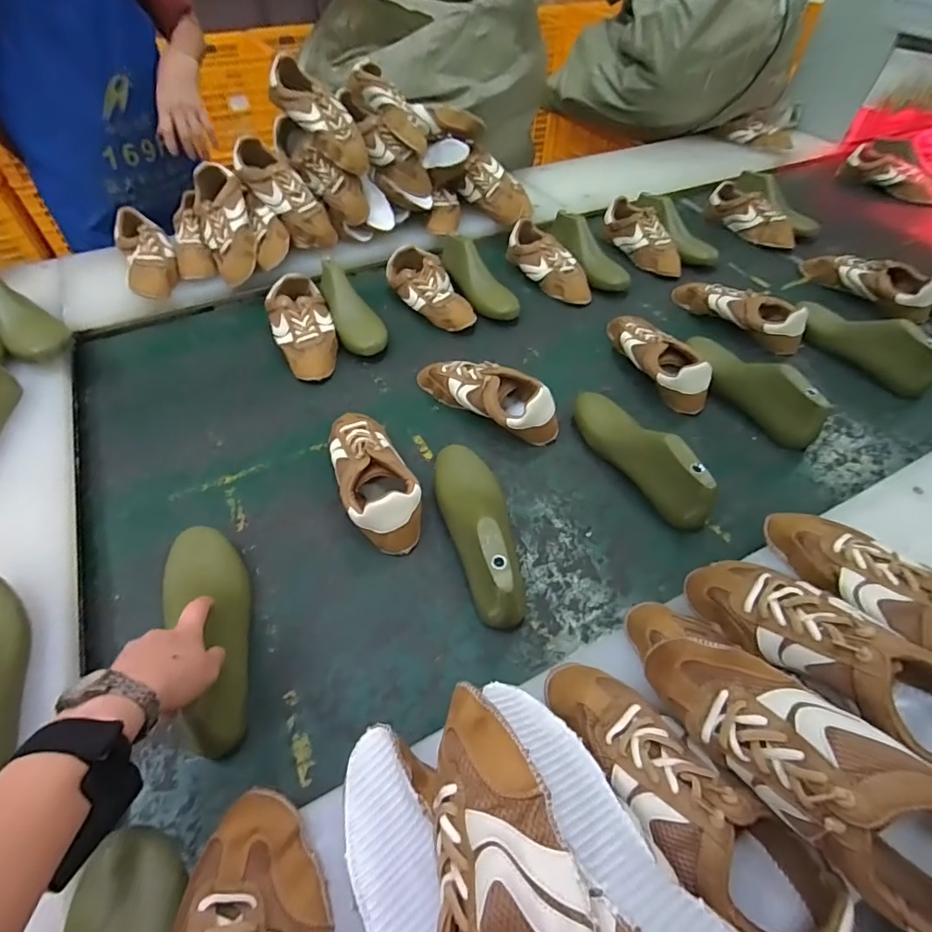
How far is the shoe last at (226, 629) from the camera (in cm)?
50.5
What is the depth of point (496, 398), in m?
0.704
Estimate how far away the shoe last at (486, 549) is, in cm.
58.0
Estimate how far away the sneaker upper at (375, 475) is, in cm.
63.6
